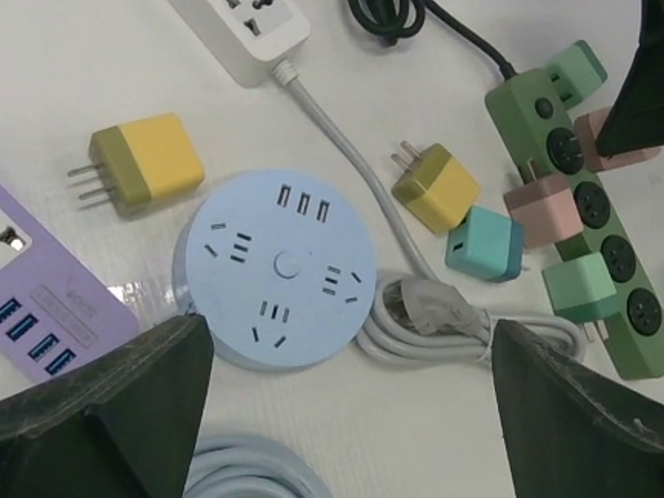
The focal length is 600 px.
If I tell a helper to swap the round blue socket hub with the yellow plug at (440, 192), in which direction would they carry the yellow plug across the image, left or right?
left
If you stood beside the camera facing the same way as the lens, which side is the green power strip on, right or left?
right
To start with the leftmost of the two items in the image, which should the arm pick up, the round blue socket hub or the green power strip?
the round blue socket hub
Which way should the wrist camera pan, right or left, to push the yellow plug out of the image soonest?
left
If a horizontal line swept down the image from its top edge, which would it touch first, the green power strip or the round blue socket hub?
the green power strip
